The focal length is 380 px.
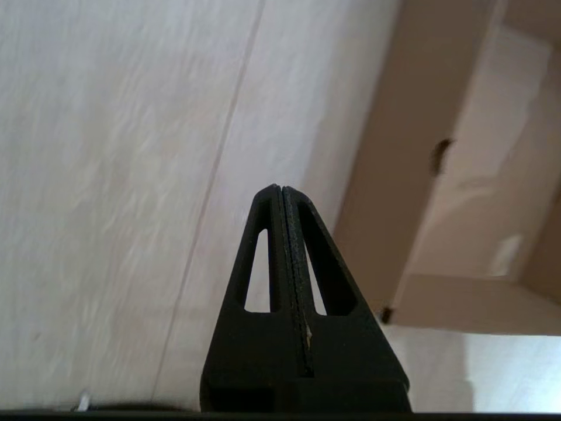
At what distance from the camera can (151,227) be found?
1.087 ft

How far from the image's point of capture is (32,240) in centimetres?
29.9

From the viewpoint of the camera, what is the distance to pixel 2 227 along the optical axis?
0.945ft

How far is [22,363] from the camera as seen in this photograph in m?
0.32

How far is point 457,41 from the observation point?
0.957 feet

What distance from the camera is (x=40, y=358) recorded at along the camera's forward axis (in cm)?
32.6

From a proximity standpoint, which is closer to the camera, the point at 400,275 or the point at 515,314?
the point at 400,275

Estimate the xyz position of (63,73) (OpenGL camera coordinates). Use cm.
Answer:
(-16.7, 10.5, -27.8)

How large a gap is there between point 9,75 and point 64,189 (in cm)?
9.2

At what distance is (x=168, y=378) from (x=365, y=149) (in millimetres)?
303

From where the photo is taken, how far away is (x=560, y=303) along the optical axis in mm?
476

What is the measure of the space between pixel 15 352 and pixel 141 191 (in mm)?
186

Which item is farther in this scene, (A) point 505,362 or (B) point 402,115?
(A) point 505,362

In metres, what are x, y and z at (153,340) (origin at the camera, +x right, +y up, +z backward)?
(-0.126, -0.128, -0.362)

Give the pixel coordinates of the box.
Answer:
(399, 193)

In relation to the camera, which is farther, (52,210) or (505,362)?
(505,362)

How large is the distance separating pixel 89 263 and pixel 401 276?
0.26 m

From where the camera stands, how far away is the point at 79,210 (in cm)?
30.6
